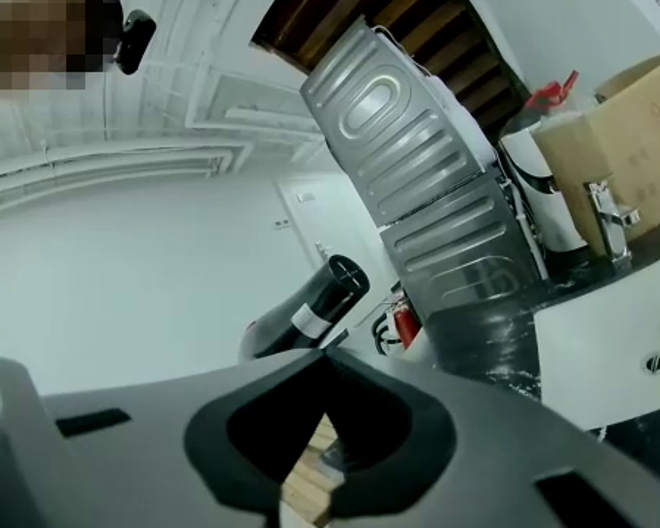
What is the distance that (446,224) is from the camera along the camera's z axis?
751 millimetres

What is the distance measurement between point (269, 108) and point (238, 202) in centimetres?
108.7

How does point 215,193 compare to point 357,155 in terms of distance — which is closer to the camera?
point 357,155

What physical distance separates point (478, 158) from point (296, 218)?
2.321m

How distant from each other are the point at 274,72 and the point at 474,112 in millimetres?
1933

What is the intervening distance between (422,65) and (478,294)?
1.907 metres

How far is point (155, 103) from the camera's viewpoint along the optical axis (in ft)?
4.220

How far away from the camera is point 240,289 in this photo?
204.9 cm

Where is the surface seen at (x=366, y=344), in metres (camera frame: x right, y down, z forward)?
(0.431, 0.956, 2.552)

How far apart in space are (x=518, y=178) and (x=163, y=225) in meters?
2.845

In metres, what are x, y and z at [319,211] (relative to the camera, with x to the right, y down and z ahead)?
(-0.144, -0.740, 3.034)

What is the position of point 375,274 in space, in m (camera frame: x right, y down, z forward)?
(0.683, 0.159, 3.305)

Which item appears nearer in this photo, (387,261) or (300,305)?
(300,305)

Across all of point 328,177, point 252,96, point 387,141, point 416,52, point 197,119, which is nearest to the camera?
point 387,141

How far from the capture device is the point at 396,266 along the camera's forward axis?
3.129 ft

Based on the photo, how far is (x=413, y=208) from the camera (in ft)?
2.662

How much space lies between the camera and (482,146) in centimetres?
61.6

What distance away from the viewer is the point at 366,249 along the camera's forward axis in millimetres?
3384

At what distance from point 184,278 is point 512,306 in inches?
85.06

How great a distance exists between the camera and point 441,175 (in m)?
0.703

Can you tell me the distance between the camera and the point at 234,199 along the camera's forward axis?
7.497 feet

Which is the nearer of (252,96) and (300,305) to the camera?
(300,305)

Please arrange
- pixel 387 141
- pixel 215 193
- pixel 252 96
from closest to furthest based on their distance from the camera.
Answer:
pixel 387 141, pixel 252 96, pixel 215 193
